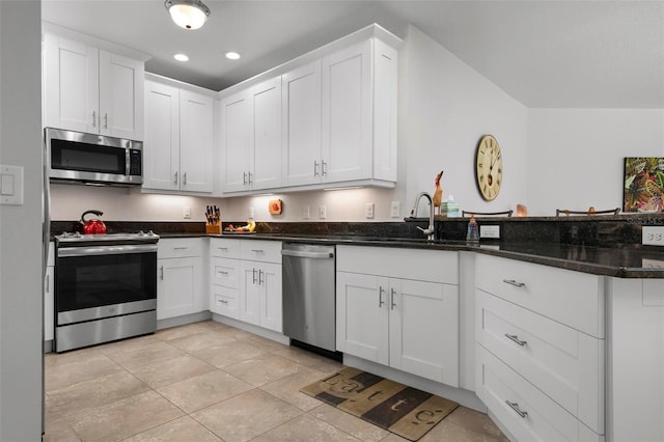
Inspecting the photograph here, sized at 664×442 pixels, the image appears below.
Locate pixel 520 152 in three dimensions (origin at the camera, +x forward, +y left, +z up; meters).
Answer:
(5.18, -2.64, 0.97)

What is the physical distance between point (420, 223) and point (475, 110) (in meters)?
1.98

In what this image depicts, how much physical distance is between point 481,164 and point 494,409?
3009mm

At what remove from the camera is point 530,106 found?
5309 mm

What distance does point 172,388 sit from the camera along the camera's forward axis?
2.28 meters

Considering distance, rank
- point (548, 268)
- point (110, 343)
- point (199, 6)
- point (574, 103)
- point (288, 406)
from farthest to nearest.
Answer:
point (574, 103), point (110, 343), point (199, 6), point (288, 406), point (548, 268)

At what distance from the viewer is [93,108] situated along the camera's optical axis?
133 inches

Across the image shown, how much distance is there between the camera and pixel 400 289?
2.28 metres

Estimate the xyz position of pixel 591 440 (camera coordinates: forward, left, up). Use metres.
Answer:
(1.15, -0.81, -0.68)

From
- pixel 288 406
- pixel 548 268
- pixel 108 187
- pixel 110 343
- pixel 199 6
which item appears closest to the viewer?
pixel 548 268

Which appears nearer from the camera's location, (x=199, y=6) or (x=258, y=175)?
(x=199, y=6)

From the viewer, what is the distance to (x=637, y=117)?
204 inches

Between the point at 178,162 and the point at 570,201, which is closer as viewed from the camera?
the point at 178,162

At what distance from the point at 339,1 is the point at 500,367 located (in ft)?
8.70

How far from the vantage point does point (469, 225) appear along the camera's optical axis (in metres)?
2.52

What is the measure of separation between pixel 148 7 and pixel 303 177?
5.85ft

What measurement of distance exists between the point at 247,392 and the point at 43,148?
5.51ft

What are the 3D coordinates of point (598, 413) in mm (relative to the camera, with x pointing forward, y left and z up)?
(1131, -815, -589)

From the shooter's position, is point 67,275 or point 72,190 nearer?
point 67,275

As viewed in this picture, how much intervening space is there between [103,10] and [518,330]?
11.8 feet

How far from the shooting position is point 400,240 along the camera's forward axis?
8.97ft

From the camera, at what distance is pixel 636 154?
513cm

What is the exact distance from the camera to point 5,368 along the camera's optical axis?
3.50ft
